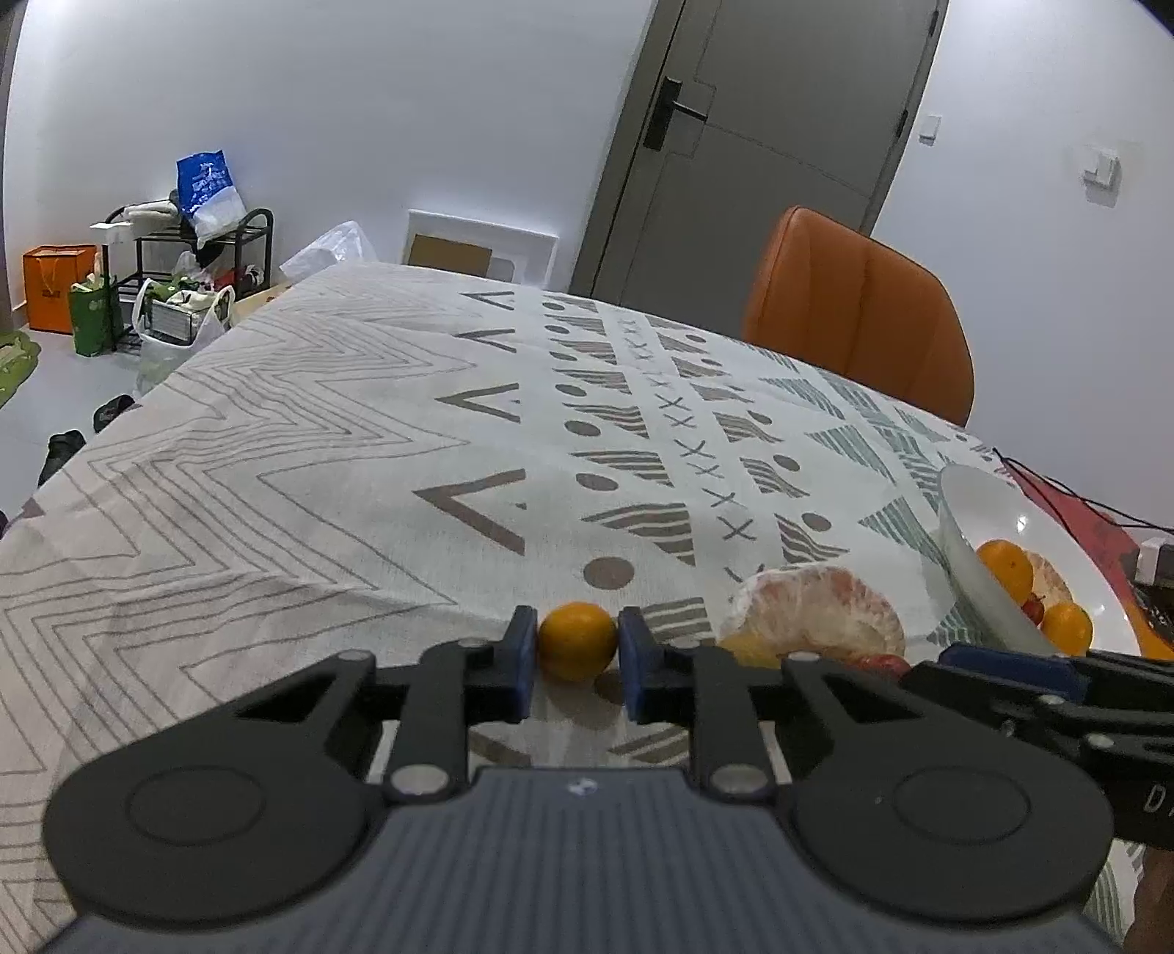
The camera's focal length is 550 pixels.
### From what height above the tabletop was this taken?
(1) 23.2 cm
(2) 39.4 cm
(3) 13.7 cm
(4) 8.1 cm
3

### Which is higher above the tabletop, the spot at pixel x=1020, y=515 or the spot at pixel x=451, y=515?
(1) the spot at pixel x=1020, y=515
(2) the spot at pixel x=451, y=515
1

